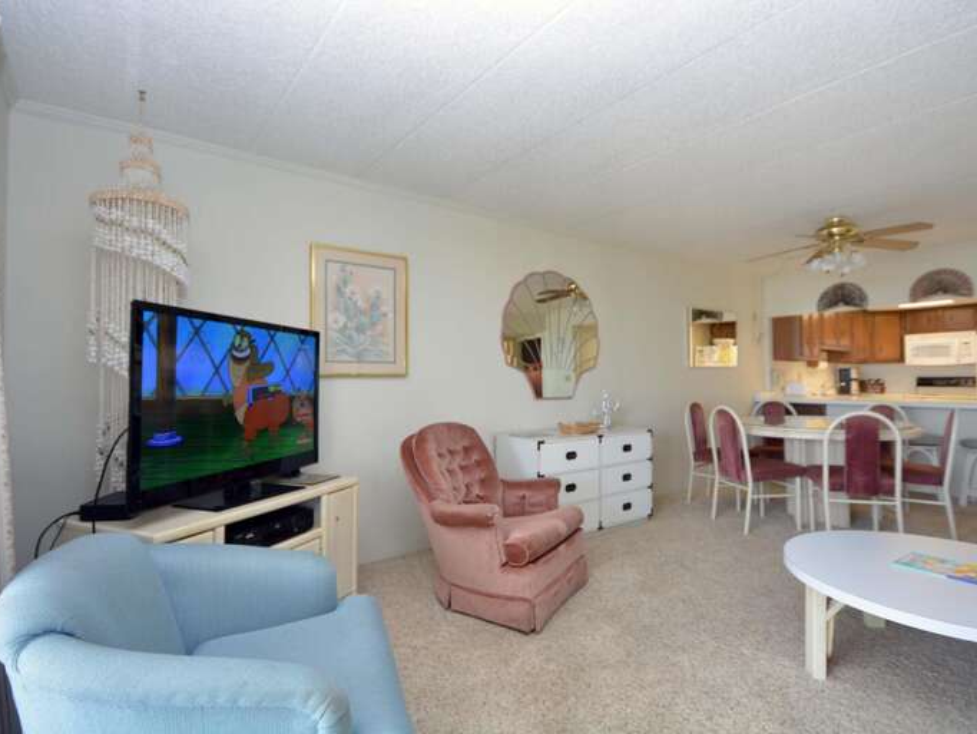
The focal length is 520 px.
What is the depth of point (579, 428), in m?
4.243
